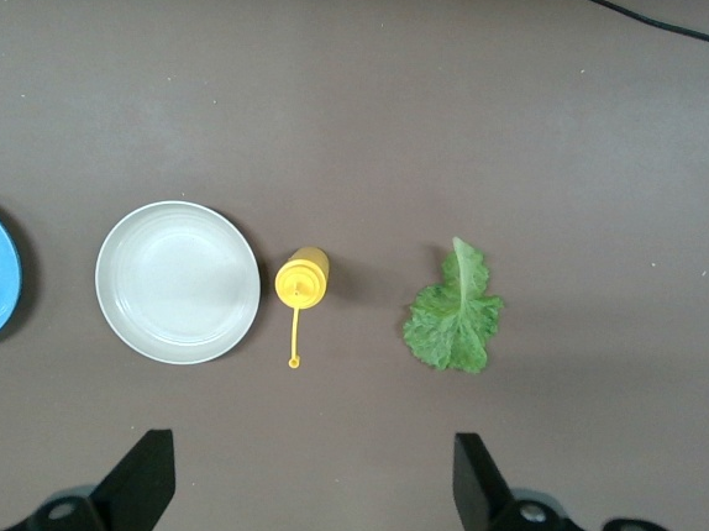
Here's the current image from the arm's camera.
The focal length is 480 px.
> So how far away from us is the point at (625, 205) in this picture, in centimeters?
~57.9 centimeters
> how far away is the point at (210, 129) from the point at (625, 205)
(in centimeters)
~50.7 centimeters
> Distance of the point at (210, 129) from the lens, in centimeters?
~56.4 centimeters
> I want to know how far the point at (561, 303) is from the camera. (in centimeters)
~59.6 centimeters
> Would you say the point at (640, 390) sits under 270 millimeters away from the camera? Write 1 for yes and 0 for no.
0
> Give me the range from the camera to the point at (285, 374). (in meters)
~0.609 meters
